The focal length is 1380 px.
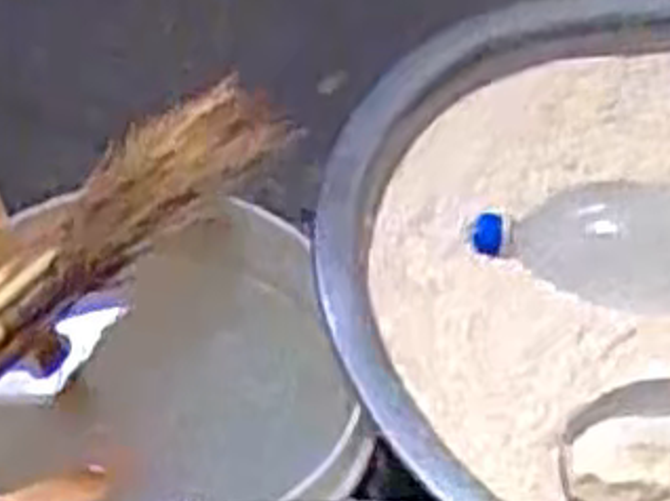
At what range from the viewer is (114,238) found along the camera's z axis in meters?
0.781

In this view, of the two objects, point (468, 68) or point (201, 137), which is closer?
point (201, 137)

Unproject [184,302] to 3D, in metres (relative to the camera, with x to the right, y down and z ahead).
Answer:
(-0.092, 0.031, 0.839)

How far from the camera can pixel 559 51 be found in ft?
3.326

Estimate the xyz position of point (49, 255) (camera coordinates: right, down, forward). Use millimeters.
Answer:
(-158, 3, 757)

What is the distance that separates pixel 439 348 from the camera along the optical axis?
0.825 meters

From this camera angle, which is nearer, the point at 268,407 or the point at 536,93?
the point at 268,407

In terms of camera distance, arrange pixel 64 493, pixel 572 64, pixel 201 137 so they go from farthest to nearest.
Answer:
pixel 572 64, pixel 201 137, pixel 64 493

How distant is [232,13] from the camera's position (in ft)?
5.163

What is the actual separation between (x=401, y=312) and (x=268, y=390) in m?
0.093

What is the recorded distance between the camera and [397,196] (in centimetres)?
87.8

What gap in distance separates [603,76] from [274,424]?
0.363m

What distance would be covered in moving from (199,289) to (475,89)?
25.5cm

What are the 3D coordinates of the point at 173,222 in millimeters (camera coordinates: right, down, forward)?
(-93, -16, 794)

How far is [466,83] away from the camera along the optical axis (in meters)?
0.971

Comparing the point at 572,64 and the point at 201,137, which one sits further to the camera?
the point at 572,64

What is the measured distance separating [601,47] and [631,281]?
0.246 metres

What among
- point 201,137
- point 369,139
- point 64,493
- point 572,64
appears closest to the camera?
point 64,493

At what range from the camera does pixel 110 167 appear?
797 mm

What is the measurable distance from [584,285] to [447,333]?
9.5cm

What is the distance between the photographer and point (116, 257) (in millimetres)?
785

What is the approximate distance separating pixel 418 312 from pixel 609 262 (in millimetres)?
126

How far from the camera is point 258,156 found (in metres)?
0.886
